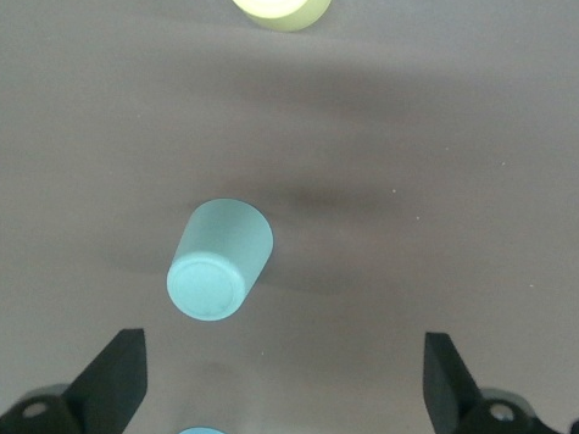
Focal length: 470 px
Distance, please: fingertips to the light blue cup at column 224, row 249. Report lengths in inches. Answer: 7.2
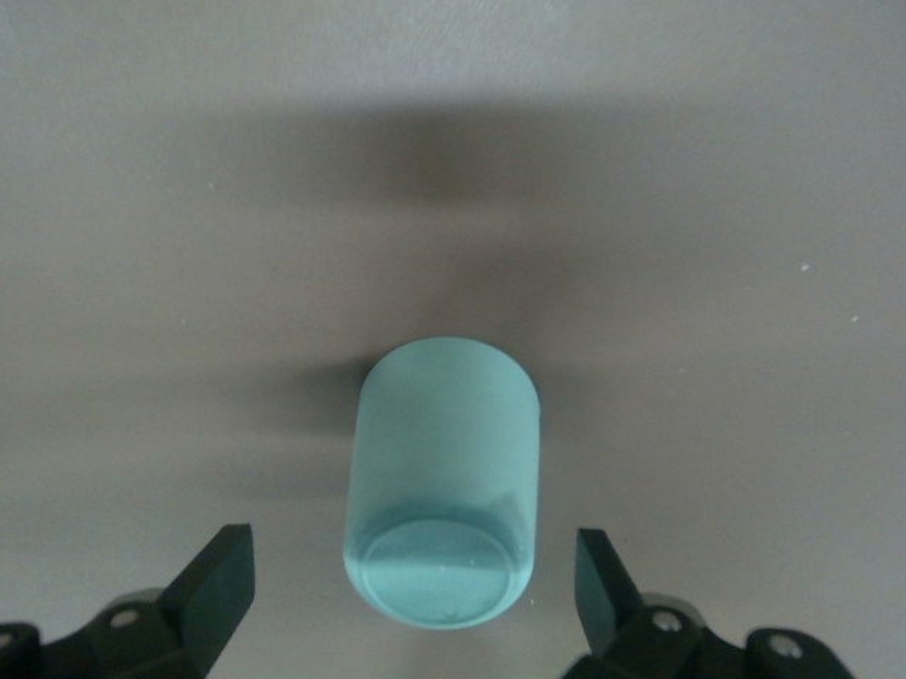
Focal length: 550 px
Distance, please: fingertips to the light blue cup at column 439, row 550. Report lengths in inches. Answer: 0.5
